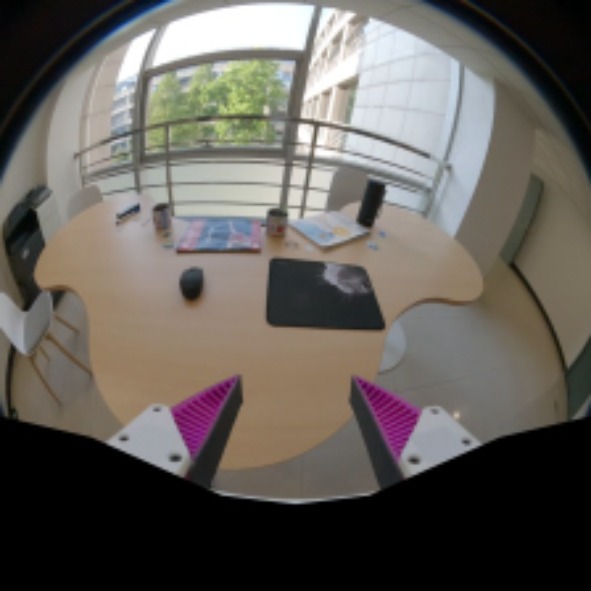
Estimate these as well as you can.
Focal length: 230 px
what depth is point (294, 415) at
(in cm) Answer: approximately 36.8 cm
I'm trying to tell which is farther from the camera, point (233, 164) or the small dark mouse. Answer: point (233, 164)
Can you tell how far the magazine seen at (328, 230) is from the camera in cm? Answer: approximately 83.3 cm
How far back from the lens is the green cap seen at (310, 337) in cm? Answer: I can't spot any green cap.
Is a dark speaker visible? Write 1 for yes and 0 for no. Answer: 1
